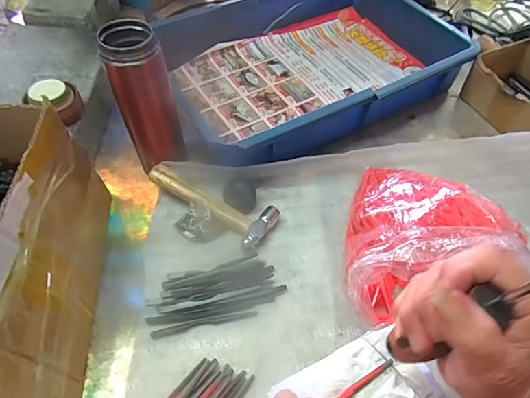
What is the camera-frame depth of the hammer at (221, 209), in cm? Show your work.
Edge pixels: (156, 165), (261, 244)
Actual size across the line of sight ≈ 15.4 cm
Apparent size = √((261 - 156)² + (244 - 165)²) = 131 px
Focal length ≈ 410 px
Distance = focal length × actual size / apparent size = 410 × 15.4 / 131 = 48.2 cm
